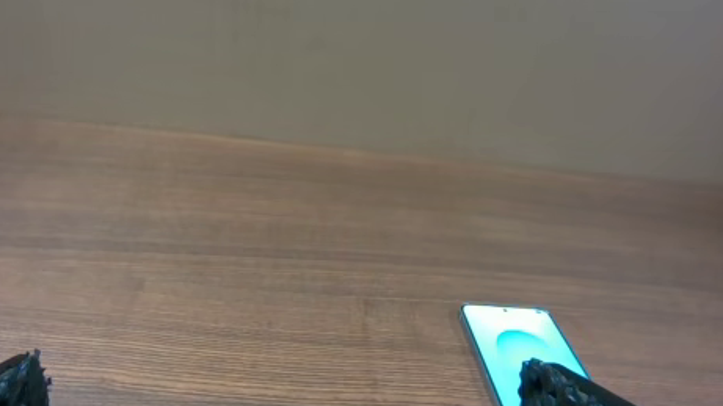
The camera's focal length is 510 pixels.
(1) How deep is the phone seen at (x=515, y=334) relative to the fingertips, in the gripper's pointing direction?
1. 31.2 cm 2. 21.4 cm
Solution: 2
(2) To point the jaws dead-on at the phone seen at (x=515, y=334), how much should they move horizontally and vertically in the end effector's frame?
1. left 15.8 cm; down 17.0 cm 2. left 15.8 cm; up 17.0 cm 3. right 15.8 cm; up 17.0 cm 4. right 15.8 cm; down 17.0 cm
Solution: 4
